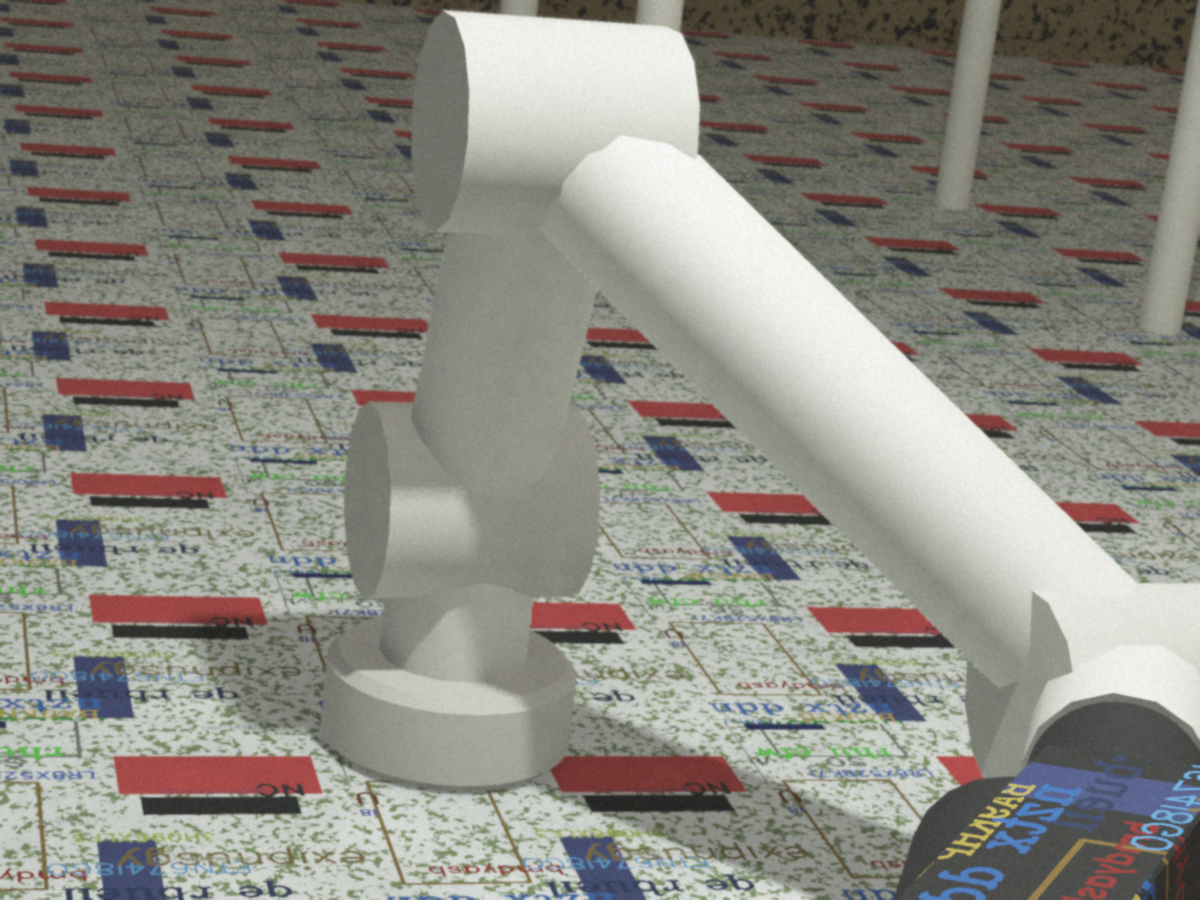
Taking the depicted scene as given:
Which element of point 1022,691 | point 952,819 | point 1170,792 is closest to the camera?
point 1170,792

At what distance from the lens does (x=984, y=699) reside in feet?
2.505

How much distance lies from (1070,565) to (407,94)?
159.9 centimetres

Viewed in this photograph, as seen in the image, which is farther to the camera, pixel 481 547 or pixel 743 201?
pixel 481 547

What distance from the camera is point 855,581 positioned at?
1131 millimetres

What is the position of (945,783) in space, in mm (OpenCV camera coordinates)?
(129, 124, 927)

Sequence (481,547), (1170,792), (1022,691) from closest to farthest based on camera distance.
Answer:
1. (1170,792)
2. (1022,691)
3. (481,547)

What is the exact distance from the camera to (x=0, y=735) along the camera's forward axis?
873 millimetres

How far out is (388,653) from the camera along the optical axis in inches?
34.86

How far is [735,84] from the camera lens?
2.558 meters

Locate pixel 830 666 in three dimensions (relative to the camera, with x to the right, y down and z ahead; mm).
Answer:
(95, 89, 1027)

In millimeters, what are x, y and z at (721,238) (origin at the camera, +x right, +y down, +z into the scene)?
(37, -65, 763)

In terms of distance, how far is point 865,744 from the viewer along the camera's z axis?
95.3 cm

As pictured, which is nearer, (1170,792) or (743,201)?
(1170,792)

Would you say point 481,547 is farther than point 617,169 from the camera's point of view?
Yes

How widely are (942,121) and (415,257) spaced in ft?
3.187

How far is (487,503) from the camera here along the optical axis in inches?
33.48

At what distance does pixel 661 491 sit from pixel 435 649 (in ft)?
1.206

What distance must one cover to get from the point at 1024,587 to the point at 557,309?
18.0cm

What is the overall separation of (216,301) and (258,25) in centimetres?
115.4

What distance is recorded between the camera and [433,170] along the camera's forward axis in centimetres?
79.2

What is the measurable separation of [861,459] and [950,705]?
0.278m

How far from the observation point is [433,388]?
83.7 centimetres
